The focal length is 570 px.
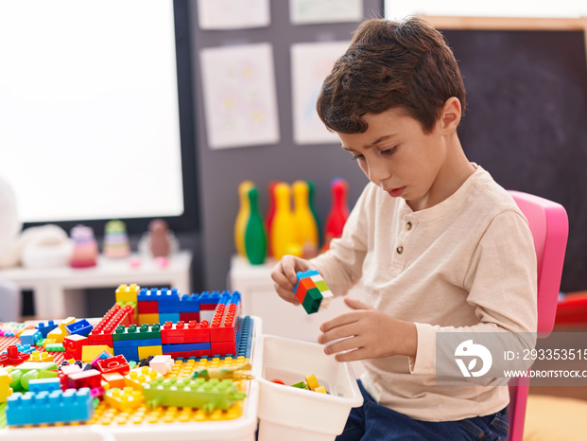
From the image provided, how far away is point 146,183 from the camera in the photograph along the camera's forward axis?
236cm

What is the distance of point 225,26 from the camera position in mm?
2104

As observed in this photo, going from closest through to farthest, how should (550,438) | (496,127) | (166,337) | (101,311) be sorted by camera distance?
(166,337), (550,438), (496,127), (101,311)

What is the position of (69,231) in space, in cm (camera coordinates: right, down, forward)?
(-93, 4, 234)

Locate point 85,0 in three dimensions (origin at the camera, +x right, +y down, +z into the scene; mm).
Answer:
(-817, -864, 2224)

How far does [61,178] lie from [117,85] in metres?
0.44

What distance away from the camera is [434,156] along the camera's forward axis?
895 millimetres

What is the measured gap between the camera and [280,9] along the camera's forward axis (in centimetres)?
212

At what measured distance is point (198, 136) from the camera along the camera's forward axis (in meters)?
2.20

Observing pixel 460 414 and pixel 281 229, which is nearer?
pixel 460 414

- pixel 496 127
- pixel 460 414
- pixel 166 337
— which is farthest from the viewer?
pixel 496 127

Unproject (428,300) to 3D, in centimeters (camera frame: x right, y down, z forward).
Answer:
(22, 13, 92)

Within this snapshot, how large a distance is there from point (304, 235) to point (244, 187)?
28cm

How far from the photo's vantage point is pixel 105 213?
237 centimetres

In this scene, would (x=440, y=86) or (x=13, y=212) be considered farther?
(x=13, y=212)

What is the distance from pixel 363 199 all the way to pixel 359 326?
409 mm

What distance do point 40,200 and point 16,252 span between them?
12.1 inches

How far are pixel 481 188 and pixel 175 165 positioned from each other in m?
1.66

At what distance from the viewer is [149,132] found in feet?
7.60

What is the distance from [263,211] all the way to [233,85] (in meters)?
0.49

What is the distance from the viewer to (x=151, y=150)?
2.33m

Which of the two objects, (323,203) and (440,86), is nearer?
(440,86)

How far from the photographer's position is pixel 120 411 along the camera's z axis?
63 cm
